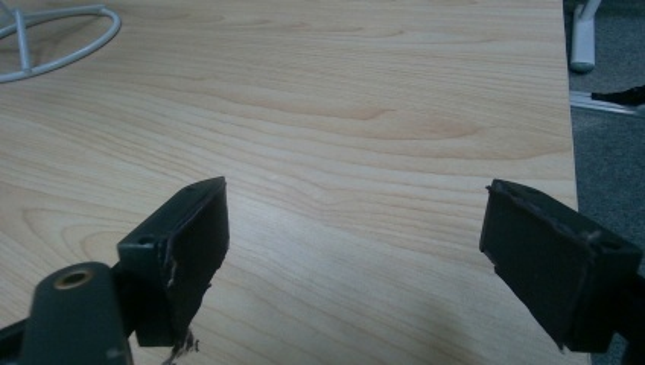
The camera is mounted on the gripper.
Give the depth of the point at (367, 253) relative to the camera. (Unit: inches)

5.2 in

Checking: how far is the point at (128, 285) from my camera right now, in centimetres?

6.5 cm

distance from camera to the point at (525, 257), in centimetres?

7.8 cm

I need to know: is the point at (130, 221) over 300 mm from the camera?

No

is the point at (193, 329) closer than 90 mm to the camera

No

